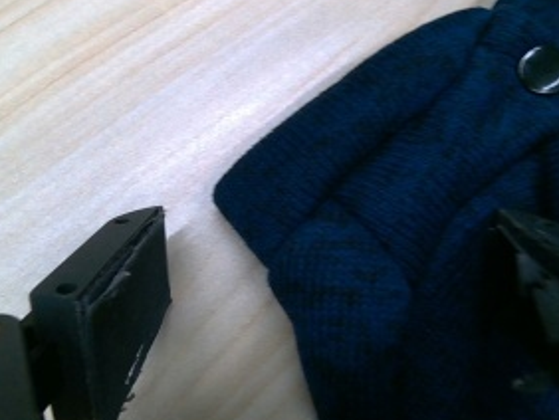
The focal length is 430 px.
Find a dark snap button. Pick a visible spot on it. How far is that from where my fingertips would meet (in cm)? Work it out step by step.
Where the fingertips would meet: at (326, 240), depth ≈ 11.4 cm
Dark snap button: at (548, 68), depth ≈ 9.8 cm
Ahead = object depth − fingertip depth = 9.8 − 11.4 = -1.6 cm
Right of the fingertips ≈ 5.0 cm
Down from the fingertips ≈ -4.1 cm
Straight-line distance = √(ahead² + right² + down²) = √((-1.6)² + 5.0² + (-4.1)²) = 6.7 cm
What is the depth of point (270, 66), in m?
0.121
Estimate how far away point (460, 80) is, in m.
0.104
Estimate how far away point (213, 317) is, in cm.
10.4
